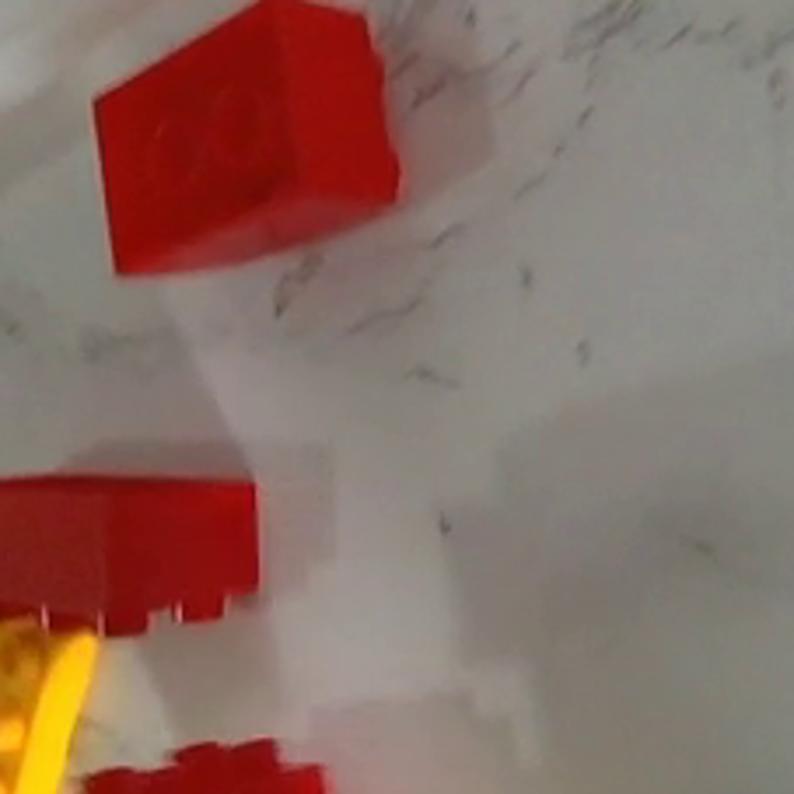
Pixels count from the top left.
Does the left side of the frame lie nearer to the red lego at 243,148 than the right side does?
yes
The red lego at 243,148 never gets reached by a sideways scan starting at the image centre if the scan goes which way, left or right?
right
